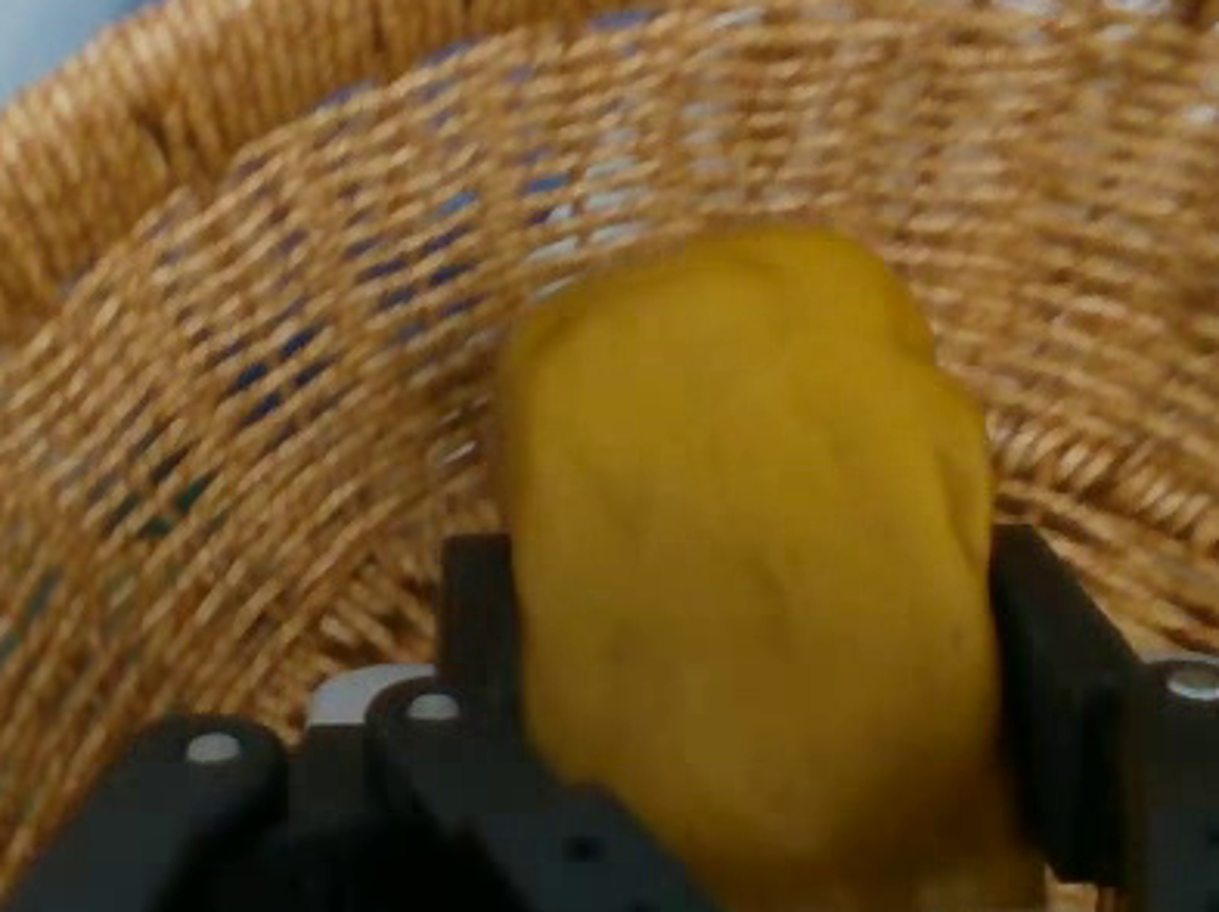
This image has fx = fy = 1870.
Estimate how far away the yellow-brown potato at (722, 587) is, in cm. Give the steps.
True span ~ 4.3 cm
Endpoints: (522, 613), (987, 553)
Apparent span = sqrt((987 - 522)**2 + (613 - 553)**2) = 469 px
Depth = focal length * true span / apparent span = 1870 * 4.3 / 469 = 17.1 cm
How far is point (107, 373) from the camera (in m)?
0.228
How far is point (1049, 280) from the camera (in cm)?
24.8
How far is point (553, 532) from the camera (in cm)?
17.6
